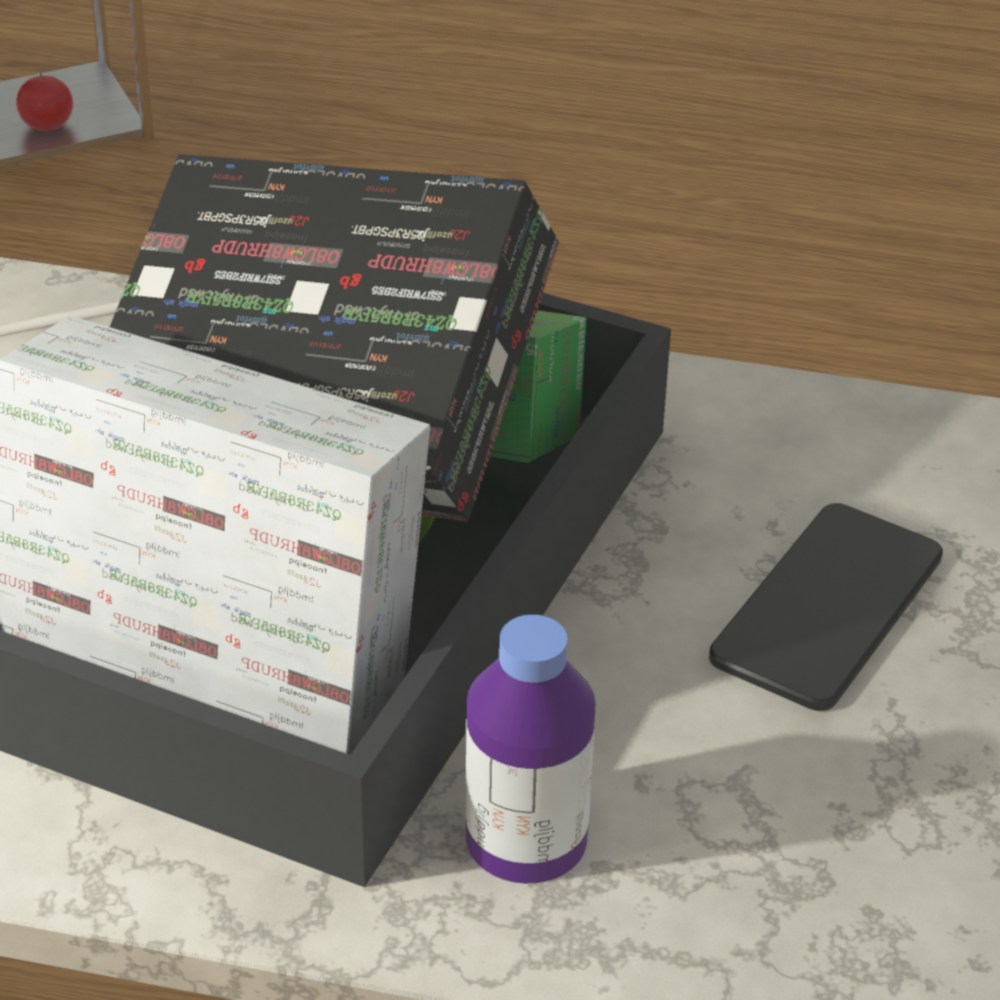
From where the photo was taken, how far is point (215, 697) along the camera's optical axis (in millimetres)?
1149

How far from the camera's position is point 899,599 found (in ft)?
4.11

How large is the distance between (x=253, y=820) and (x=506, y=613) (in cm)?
17.1

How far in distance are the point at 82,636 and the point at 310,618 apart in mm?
136

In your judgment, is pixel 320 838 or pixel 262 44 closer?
pixel 320 838

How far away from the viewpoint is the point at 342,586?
42.84 inches

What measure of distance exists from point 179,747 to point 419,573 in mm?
213

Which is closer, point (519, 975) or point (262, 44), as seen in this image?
point (519, 975)

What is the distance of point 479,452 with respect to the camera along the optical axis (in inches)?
46.55

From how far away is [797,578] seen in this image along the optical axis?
1.26m

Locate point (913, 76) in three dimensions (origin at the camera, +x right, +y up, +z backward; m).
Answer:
(0.534, 0.547, -3.037)

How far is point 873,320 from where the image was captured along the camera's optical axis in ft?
8.62

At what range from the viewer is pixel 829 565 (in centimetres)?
127.3

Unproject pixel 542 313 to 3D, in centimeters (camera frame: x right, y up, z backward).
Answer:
(2.3, 10.3, -129.7)

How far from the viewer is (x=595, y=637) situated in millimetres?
1239

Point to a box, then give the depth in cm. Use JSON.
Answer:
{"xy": [354, 291], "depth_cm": 119.6}

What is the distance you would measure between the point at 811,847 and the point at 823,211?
5.760 feet

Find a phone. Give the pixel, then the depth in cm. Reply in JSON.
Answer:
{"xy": [826, 606], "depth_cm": 124.8}

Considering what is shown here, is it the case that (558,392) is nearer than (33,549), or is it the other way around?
(33,549)
